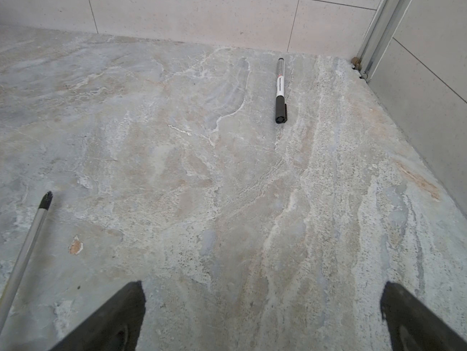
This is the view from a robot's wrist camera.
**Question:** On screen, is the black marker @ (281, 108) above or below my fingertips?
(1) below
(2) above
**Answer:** (2)

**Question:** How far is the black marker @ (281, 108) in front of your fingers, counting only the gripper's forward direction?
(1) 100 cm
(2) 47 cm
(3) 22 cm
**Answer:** (3)

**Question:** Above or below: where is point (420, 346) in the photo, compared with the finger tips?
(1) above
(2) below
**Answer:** (2)

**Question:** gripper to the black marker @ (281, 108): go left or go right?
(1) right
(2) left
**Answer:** (1)

